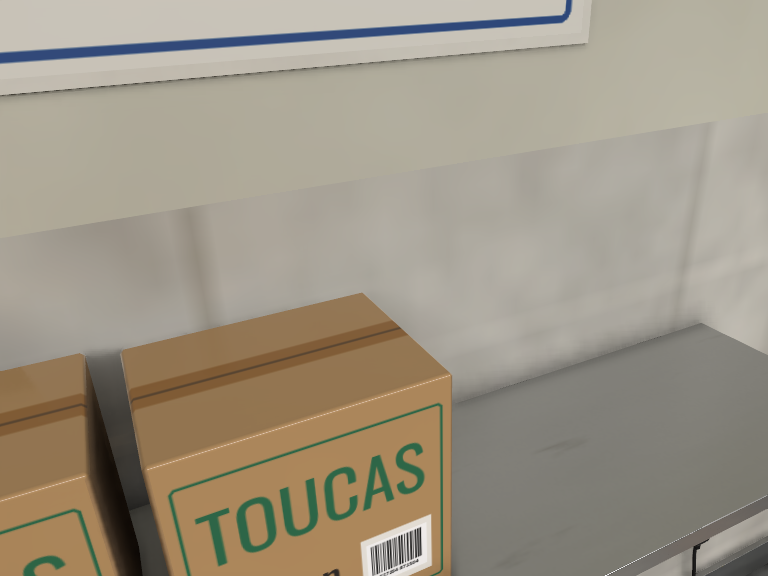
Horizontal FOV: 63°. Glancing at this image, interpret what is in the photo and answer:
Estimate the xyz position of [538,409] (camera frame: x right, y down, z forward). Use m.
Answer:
(0.174, 0.137, 0.708)

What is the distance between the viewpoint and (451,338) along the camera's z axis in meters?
0.69

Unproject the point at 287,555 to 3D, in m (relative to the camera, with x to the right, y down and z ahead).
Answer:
(-0.064, 0.177, 0.414)

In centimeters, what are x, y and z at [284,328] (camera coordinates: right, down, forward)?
(-7.7, 3.1, 48.6)

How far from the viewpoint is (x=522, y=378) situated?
760 mm

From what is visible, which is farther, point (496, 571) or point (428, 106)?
point (428, 106)

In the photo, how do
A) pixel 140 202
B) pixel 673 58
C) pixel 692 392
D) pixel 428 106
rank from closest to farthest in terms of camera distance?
1. pixel 140 202
2. pixel 428 106
3. pixel 673 58
4. pixel 692 392

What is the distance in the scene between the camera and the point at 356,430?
1.312 ft

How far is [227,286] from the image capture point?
55.4 centimetres

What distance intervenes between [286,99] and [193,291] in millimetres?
181

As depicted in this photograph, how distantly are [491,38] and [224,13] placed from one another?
9.49 inches

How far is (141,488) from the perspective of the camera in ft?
1.94

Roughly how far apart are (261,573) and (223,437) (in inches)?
4.29

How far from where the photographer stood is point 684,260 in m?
0.81

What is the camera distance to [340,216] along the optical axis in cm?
57.6

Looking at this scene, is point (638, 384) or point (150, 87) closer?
point (150, 87)

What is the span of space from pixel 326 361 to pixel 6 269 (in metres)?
0.26

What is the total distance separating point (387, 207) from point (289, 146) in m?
0.11

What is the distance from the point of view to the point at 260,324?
1.618 feet

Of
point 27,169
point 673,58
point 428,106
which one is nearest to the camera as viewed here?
point 27,169

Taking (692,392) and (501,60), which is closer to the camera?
(501,60)

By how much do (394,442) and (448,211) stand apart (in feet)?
0.92

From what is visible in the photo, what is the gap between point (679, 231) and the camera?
78.5 cm
